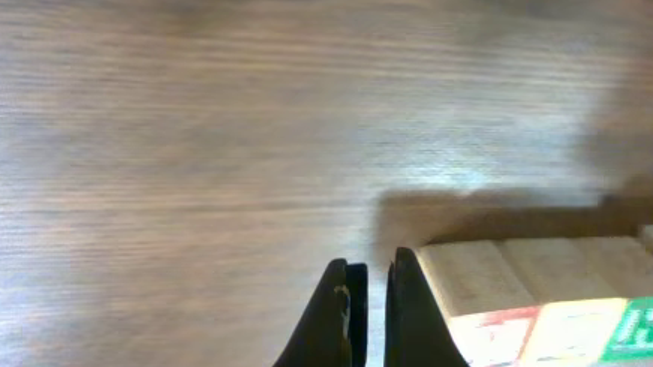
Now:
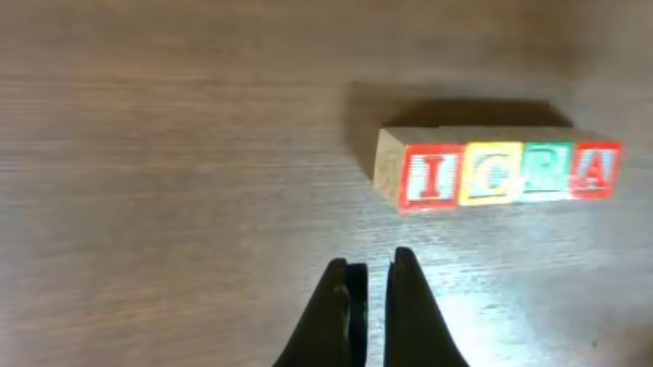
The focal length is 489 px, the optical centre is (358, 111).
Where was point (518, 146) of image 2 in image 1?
[619, 303]
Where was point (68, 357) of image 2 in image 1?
out of view
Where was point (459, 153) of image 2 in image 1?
[533, 316]
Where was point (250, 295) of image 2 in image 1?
out of view
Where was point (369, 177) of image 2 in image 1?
hidden
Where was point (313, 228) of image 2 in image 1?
hidden
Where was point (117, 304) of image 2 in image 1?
out of view
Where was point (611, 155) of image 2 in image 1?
out of view
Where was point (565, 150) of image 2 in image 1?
out of view
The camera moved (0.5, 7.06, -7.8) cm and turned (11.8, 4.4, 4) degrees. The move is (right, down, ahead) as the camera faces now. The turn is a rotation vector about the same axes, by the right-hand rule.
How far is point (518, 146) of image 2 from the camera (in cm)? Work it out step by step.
Match in image 1: (619, 303)
Lens distortion: small
With the camera's turn undone = (619, 303) rotated by (-11.8, -4.4, -4) degrees = (614, 401)
Parallax in y = 401 - 146 = 255 px
Pixels from centre = 401 - 111 = 290 px
Depth = (focal length * move down - pixels from centre * move ahead) / parallax = (489 * 7.06 - 290 * (-7.8)) / 255 = (3452.34 - (-2262)) / 255 = 5714.34 / 255 = 22.4 cm
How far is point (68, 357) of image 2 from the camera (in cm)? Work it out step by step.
Match in image 1: out of view, so can't triangulate
Estimated depth ≈ 20.9 cm
